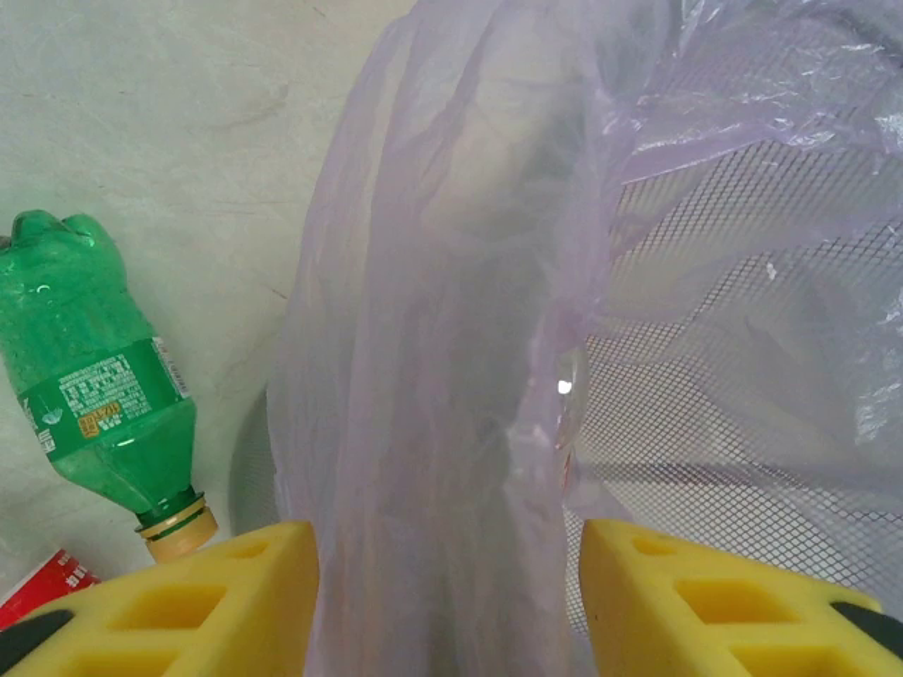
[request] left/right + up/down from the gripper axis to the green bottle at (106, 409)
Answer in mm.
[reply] left by 140 mm, down by 53 mm
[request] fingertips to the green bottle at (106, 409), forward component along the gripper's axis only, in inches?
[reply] 4.9 in
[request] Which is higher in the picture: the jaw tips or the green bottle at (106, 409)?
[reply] the green bottle at (106, 409)
